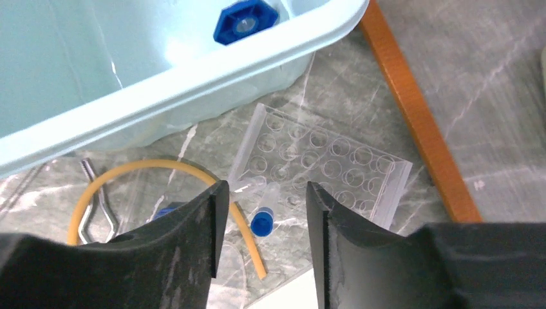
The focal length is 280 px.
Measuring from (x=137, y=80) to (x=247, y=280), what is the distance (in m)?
0.210

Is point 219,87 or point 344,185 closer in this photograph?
point 219,87

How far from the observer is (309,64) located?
0.262 metres

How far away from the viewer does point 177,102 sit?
4.76 inches

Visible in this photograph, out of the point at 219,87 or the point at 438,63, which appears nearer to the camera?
the point at 219,87

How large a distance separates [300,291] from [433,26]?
0.270 meters

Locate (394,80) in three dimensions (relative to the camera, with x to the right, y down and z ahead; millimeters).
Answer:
(98, -61, 235)

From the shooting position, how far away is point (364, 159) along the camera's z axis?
25.5cm

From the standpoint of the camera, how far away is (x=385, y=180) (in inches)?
9.97

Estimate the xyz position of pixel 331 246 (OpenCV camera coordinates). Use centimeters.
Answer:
(1.5, 2.7, 7.9)

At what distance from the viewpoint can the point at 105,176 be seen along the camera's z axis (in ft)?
0.803

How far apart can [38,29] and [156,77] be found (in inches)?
6.45

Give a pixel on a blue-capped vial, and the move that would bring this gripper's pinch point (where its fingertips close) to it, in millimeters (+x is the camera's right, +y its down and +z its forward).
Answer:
(264, 215), offset (-2, 20, 21)

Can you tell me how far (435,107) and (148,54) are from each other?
0.894 ft

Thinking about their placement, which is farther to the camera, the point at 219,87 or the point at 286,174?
the point at 286,174

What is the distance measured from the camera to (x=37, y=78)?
18.3 centimetres

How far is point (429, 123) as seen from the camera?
0.763 ft

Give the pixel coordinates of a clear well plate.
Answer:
[322, 167]

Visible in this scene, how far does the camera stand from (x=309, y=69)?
0.262m
